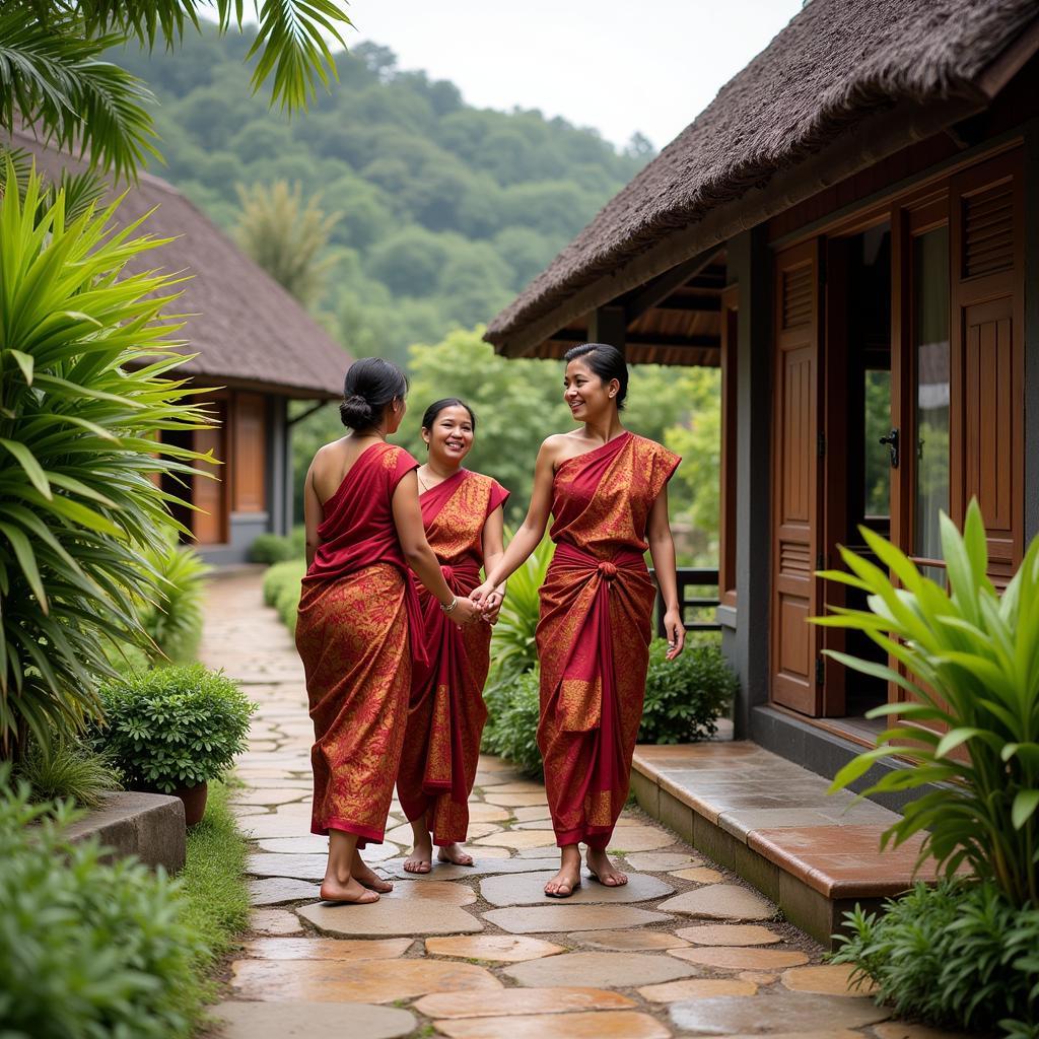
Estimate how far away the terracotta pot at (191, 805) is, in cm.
504.7
